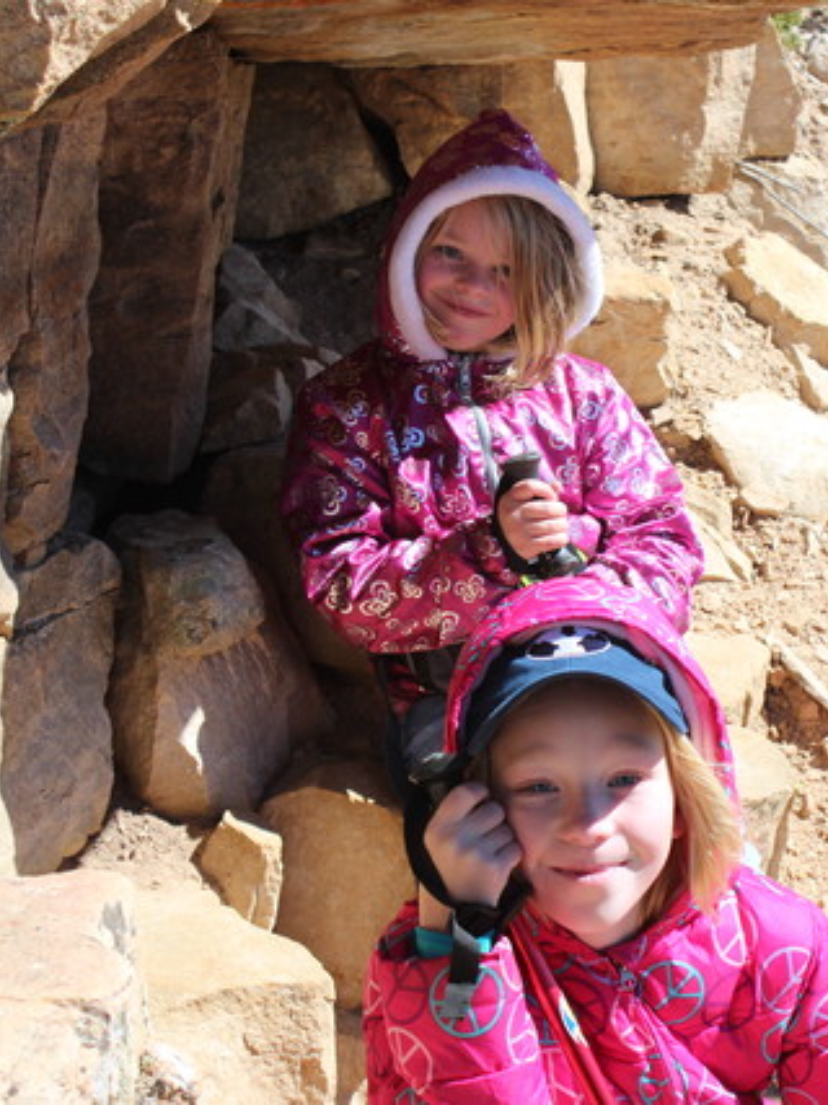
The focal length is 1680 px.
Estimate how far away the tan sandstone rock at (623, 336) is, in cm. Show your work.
Edges: (641, 268), (641, 409)
True span ≈ 38.3 cm
Span in pixels = 409 − 268 = 141 px
Depth = focal length × true span ÷ span in pixels = 1680 × 38.3 ÷ 141 = 456.3 cm
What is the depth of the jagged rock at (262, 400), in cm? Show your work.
Edges: (212, 364), (327, 364)
True span ≈ 26.5 cm
Span in pixels = 327 − 212 = 115 px
Depth = focal length × true span ÷ span in pixels = 1680 × 26.5 ÷ 115 = 387.1 cm
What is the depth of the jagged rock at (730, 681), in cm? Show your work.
Edges: (704, 631), (751, 725)
True span ≈ 25.4 cm
Span in pixels = √((751 − 704)² + (725 − 631)²) = 105 px
Depth = focal length × true span ÷ span in pixels = 1680 × 25.4 ÷ 105 = 406.4 cm
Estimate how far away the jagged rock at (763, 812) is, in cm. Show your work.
Edges: (759, 733), (776, 879)
True span ≈ 31.9 cm
Span in pixels = √((776 − 759)² + (879 − 733)²) = 147 px
Depth = focal length × true span ÷ span in pixels = 1680 × 31.9 ÷ 147 = 364.6 cm
